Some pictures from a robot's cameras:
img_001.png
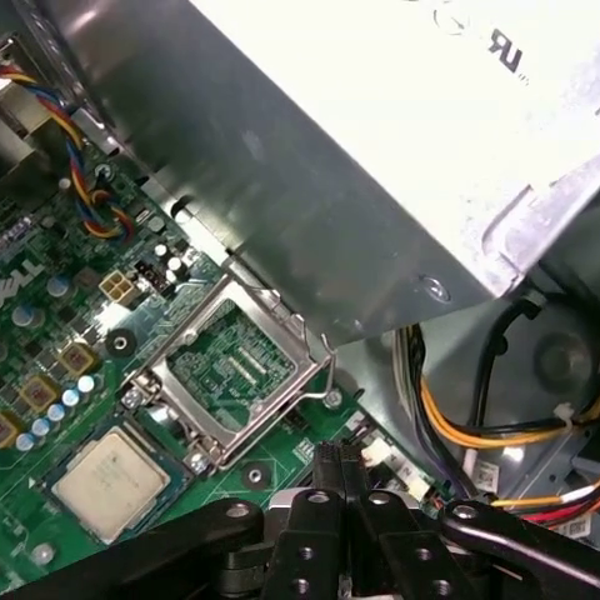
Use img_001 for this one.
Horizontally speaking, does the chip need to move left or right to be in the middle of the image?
right
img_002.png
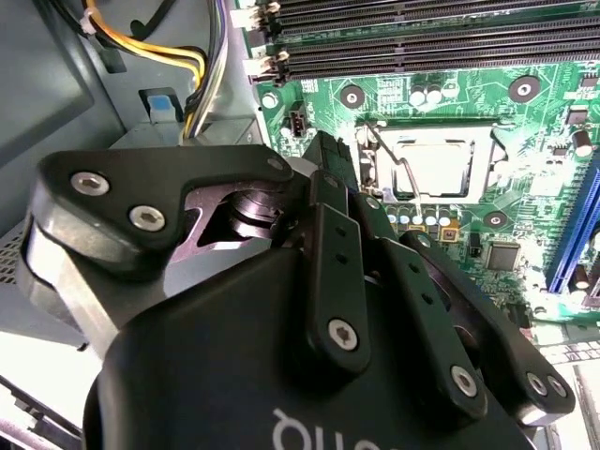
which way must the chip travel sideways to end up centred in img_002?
left
